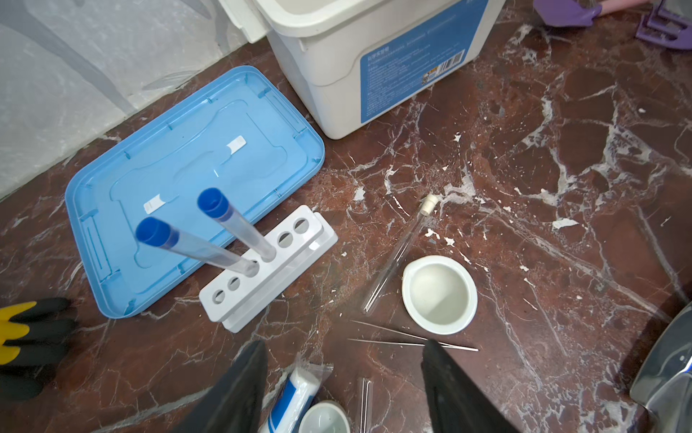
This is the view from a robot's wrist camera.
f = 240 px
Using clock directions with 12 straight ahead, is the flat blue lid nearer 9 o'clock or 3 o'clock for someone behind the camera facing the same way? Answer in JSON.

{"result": "9 o'clock"}

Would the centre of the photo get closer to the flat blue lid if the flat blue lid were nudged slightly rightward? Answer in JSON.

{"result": "yes"}

